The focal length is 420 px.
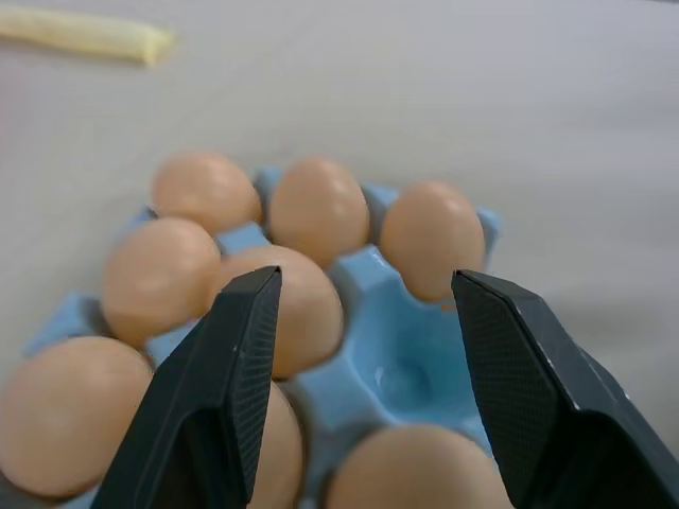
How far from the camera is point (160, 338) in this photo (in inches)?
5.06

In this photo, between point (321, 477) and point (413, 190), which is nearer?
point (321, 477)

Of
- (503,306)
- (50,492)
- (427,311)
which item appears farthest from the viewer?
(427,311)

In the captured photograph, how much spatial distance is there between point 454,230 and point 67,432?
0.441 feet

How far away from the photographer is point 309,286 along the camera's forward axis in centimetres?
13.6

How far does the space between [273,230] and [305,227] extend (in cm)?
1.3

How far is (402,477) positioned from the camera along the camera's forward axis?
0.311 feet

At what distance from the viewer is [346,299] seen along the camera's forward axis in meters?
0.14

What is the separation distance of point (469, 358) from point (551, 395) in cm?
3.8

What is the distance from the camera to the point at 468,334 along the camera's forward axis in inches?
3.89

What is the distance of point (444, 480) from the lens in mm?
91

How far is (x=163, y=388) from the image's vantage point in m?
0.06

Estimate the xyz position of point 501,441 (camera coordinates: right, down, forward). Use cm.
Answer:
(2.9, 3.4, 7.5)

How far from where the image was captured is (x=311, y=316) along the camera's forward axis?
0.13 m

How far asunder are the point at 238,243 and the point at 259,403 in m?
0.09

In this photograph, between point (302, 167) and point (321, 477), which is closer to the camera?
point (321, 477)

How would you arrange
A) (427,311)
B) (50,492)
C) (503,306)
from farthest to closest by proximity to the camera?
(427,311)
(50,492)
(503,306)

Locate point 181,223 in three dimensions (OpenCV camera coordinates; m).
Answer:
(-0.056, -0.011, 0.148)

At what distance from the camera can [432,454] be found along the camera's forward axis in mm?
97

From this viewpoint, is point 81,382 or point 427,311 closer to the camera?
point 81,382

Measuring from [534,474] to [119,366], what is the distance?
0.11m

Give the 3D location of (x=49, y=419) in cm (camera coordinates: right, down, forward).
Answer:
(-7.5, 4.3, 10.7)

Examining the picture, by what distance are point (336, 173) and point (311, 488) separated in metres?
0.11
